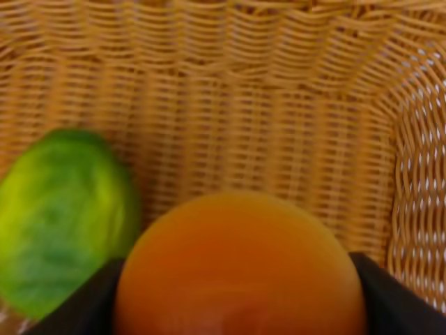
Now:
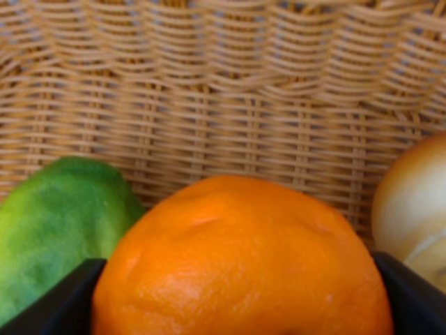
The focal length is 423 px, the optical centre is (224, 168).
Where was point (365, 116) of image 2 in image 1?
[304, 96]
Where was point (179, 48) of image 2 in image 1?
[154, 39]
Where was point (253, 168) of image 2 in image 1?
[215, 138]
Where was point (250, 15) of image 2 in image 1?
[213, 14]
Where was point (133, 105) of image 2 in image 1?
[114, 86]
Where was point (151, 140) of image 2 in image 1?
[130, 116]
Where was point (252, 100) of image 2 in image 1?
[215, 82]
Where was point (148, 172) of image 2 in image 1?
[128, 142]
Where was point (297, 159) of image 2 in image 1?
[251, 130]
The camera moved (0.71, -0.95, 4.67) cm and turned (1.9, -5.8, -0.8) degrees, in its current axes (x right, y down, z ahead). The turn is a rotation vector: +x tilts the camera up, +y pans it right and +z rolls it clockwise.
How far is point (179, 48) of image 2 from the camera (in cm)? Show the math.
Same point in image 1: (154, 39)
Lens distortion: small
With the camera's turn undone = (154, 39) rotated by (-1.9, 5.8, 0.8) degrees = (200, 55)
Shift in x = 200 − 179 = 21 px
Pixels from centre = 200 − 224 = -24 px
Depth = (focal length × move right − pixels from centre × move ahead) ÷ shift = (423 × 0.71 − (-24) × 4.67) ÷ 21 = (300.33 − (-112.08)) ÷ 21 = 412.41 ÷ 21 = 19.6 cm
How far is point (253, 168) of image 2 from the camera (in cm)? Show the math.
Same point in image 1: (215, 138)
Lens distortion: small
With the camera's turn undone = (215, 138) rotated by (-1.9, 5.8, 0.8) degrees = (258, 152)
Shift in y = 152 − 168 = -16 px
Pixels from centre = 152 − 168 = -16 px
Depth = (focal length × move down − pixels from centre × move ahead) ÷ shift = (423 × (-0.95) − (-16) × 4.67) ÷ (-16) = (-401.85 − (-74.72)) ÷ (-16) = -327.13 ÷ (-16) = 20.4 cm
